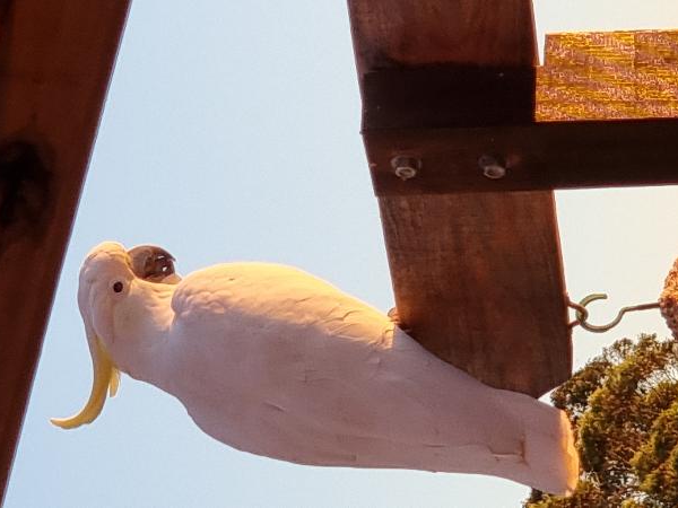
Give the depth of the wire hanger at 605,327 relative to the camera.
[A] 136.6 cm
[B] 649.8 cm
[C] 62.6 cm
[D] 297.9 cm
A
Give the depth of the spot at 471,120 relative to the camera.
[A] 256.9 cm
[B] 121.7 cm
B
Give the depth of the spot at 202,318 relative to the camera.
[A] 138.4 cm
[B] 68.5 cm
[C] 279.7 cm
A
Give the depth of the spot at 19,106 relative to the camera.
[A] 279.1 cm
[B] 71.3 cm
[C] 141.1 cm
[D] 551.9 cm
C
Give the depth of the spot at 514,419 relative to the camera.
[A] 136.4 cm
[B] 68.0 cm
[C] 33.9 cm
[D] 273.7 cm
A
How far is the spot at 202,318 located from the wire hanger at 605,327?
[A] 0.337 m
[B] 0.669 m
A
